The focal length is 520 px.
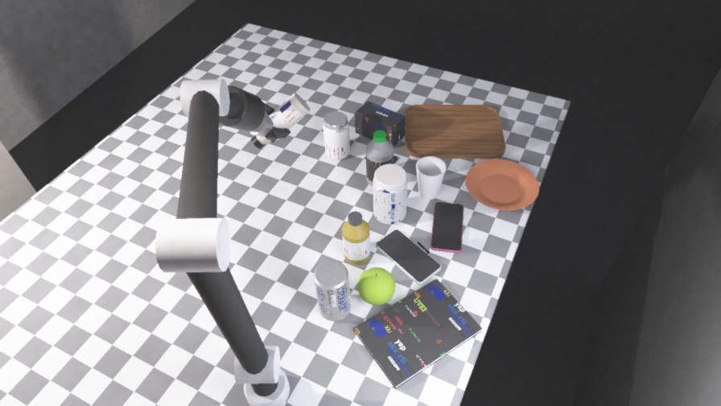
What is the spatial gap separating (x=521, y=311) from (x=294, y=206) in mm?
1091

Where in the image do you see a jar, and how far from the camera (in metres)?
(389,193), 1.131 metres

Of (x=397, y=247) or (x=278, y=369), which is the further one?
(x=397, y=247)

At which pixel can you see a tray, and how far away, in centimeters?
(454, 131), 142.7 centimeters

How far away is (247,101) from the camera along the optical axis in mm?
925

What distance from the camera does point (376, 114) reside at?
137.9 cm

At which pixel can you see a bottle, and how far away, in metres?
(356, 239), 1.074 metres

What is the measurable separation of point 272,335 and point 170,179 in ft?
1.792

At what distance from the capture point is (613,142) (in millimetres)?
2555

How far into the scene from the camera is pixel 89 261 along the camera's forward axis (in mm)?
1167

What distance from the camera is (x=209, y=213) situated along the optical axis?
1.955ft

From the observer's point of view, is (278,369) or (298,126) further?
(298,126)

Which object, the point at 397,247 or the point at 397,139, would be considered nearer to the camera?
the point at 397,247

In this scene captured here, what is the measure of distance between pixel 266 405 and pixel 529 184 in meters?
0.790

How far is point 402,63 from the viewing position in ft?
5.473

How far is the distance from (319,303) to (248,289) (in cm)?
17.8

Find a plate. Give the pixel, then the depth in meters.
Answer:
[502, 184], 1.284 meters

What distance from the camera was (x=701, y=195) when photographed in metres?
1.071

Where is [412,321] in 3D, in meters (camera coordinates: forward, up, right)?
(1.029, -0.233, 0.103)

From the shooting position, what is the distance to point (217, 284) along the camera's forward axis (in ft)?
2.001

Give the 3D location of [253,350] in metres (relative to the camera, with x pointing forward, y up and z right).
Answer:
(0.775, -0.220, -0.160)
